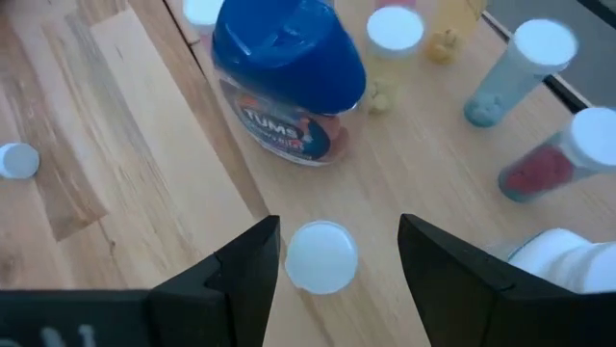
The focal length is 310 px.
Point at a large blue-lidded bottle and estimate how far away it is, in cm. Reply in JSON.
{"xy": [285, 56], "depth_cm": 10.9}
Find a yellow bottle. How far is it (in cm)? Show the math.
Position in the image: (446, 39)
Endpoints: (435, 17), (469, 35)
Size in the image = √((469 − 435)² + (35 − 17)²) = 38 px
Physical size ≈ 2.5 cm
Distance = focal length × physical size ÷ size in the image = 310 × 2.5 ÷ 38 = 20.4 cm
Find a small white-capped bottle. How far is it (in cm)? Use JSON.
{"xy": [537, 56], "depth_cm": 13.9}
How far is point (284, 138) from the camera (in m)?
0.16
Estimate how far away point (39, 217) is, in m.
0.23
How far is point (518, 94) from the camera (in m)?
0.16
